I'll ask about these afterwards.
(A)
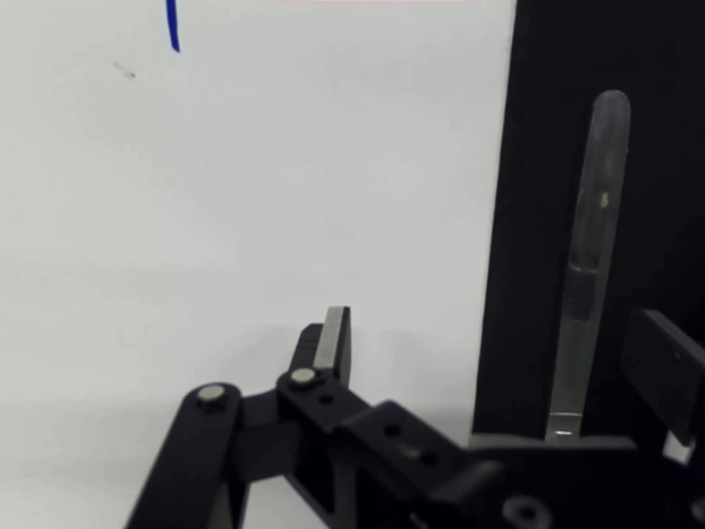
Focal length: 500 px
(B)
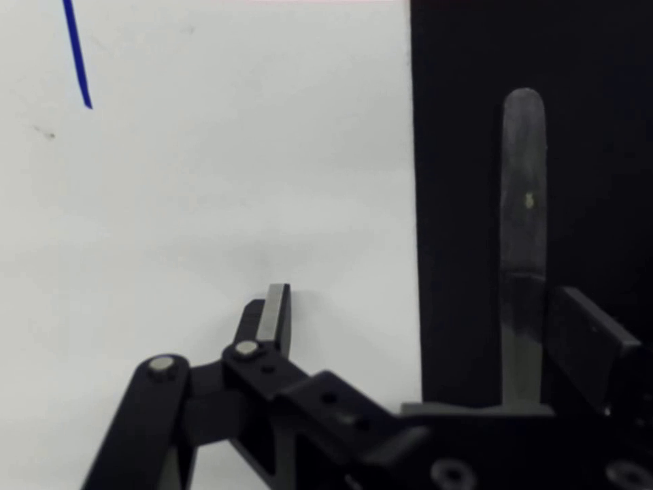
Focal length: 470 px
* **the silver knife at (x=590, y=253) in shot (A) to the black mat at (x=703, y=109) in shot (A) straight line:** 5.8cm
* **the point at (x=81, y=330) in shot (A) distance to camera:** 17.9cm
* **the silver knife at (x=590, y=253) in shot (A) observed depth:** 16.7cm
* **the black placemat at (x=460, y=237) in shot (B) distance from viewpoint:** 15.4cm
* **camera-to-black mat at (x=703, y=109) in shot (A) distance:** 15.5cm
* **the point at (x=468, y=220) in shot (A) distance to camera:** 16.7cm
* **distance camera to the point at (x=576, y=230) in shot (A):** 16.5cm
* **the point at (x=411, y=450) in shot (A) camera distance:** 8.4cm
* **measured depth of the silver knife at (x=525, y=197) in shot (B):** 15.0cm
